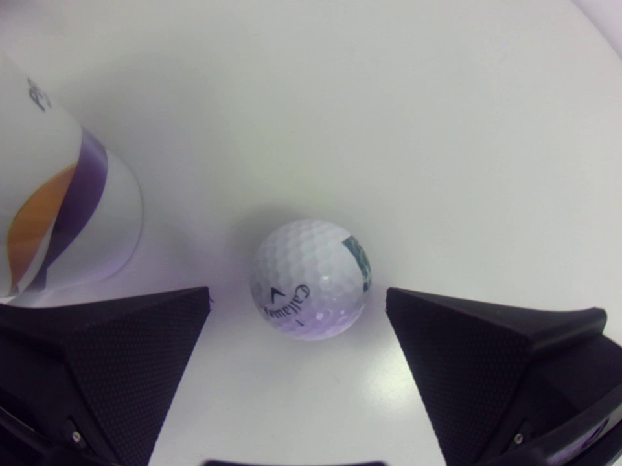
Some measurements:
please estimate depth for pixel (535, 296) Pixel (535, 296) has a depth from the camera of 13.3 cm.
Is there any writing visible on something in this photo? Yes, there is printed writing visible.
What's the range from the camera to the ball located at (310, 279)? The ball located at (310, 279) is at a depth of 9.3 cm.
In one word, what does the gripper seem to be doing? Grasping
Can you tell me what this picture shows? A white golf ball sits on a pale surface between two black gripper fingers, with a white cup-like object bearing orange and purple shapes on the left.
